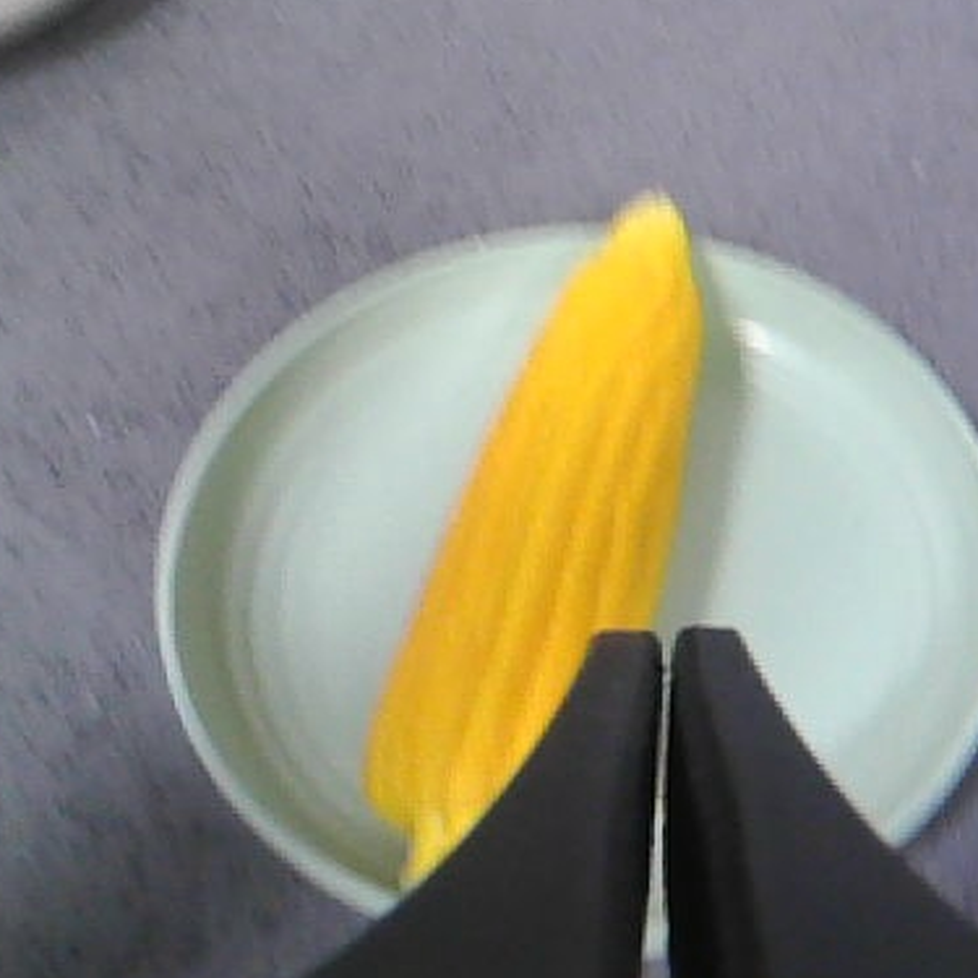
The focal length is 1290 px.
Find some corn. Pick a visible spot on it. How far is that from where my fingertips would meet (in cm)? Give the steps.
Where the fingertips would meet: pixel (671, 723), depth: about 12.0 cm
Corn: pixel (551, 559), depth: about 26.9 cm
Forward = object depth - fingertip depth = 26.9 - 12.0 = 14.9 cm
Right of the fingertips: about -2.5 cm
Down from the fingertips: about 0.3 cm
Straight-line distance = sqrt(forward^2 + right^2 + down^2) = sqrt(14.9^2 + (-2.5)^2 + 0.3^2) = 15.1 cm
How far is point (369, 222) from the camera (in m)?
0.385
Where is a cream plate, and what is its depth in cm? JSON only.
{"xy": [846, 535], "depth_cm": 31.4}
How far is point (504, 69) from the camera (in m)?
0.432
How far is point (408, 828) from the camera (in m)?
0.251
